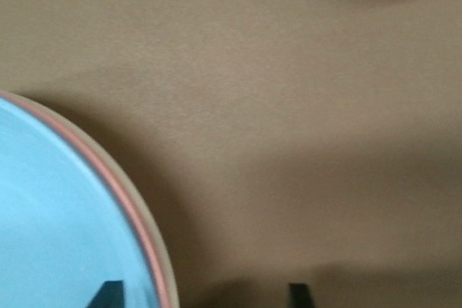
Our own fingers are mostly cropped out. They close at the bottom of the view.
[INFO] the blue plate @ (2,232) lateral offset relative to the gripper: Left by 96 mm.
[INFO] the blue plate @ (2,232) distance along gripper axis: 35 mm.
